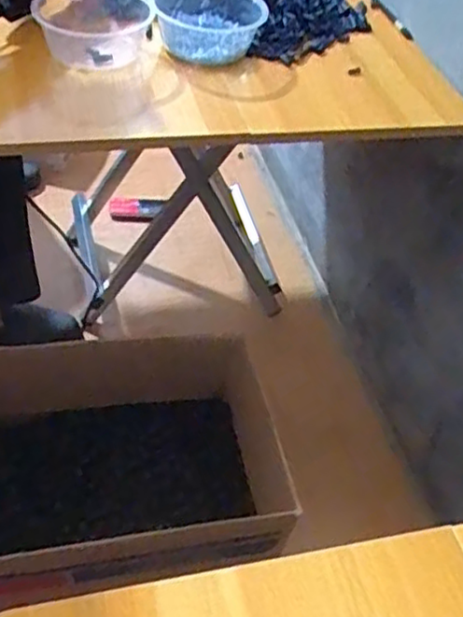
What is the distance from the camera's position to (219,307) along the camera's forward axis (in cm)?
129.5

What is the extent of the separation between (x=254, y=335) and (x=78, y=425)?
407mm

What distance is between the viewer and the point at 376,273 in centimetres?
116.9

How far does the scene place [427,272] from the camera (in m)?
1.014

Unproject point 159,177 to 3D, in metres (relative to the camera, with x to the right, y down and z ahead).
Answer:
(-0.144, -0.259, 1.339)

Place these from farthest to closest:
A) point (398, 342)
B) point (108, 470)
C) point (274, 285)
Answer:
point (274, 285)
point (398, 342)
point (108, 470)

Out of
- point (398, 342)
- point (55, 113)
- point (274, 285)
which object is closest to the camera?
point (55, 113)

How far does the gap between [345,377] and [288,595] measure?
2.769 ft

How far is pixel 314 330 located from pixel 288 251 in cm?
27.2

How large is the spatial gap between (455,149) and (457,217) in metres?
0.088

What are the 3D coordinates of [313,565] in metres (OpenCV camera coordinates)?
(0.051, 0.161, 0.426)

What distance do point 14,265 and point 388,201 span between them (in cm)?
60.5

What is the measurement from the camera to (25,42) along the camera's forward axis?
0.874 meters

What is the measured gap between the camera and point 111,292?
1.173 metres

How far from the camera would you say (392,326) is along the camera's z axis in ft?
3.678

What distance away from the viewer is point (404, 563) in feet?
1.414

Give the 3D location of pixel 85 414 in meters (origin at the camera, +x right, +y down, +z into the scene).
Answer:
(-0.220, 0.160, 1.004)

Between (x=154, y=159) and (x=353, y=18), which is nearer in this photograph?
(x=353, y=18)

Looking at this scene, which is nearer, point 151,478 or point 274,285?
point 151,478

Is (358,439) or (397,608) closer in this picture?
(397,608)

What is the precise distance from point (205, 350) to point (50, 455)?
27.6 centimetres

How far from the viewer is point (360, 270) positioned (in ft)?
4.028

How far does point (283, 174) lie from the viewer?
1.504 metres
